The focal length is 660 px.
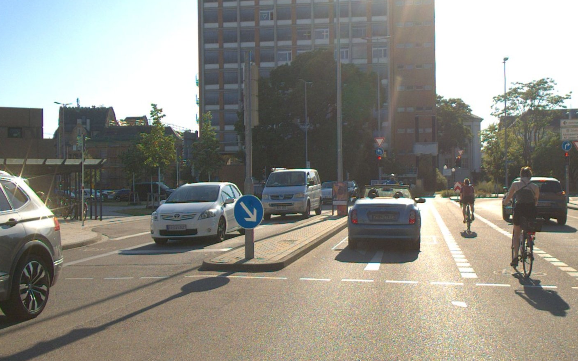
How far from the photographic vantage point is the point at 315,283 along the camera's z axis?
9.89 metres

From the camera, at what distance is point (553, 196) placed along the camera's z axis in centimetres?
2314

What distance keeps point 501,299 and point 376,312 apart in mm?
1910

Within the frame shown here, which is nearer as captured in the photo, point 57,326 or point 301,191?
point 57,326

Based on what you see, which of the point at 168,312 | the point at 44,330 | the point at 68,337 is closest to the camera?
the point at 68,337

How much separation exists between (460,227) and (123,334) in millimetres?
16665

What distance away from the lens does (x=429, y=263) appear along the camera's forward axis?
12293 mm

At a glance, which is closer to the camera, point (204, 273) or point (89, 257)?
point (204, 273)

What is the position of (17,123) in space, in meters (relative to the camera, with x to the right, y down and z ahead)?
(-21.85, -4.35, 54.51)

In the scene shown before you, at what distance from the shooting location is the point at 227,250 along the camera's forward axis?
1462cm

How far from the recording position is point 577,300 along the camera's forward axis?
8.52 metres

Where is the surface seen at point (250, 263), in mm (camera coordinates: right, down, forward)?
(-664, 1372, 11540)

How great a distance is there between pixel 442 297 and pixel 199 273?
4219 millimetres

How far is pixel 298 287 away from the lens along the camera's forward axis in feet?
31.6

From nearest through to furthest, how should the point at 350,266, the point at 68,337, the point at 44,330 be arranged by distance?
the point at 68,337 < the point at 44,330 < the point at 350,266

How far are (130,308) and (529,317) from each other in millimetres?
4723

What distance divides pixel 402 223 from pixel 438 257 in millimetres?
1167

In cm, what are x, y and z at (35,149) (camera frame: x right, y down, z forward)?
(-1740, -203, 4651)

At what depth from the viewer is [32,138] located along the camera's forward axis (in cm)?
5500

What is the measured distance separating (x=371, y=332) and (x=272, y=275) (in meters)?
4.50

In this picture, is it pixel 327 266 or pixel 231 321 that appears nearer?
pixel 231 321

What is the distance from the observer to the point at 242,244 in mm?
16280

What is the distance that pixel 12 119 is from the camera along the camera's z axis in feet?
178
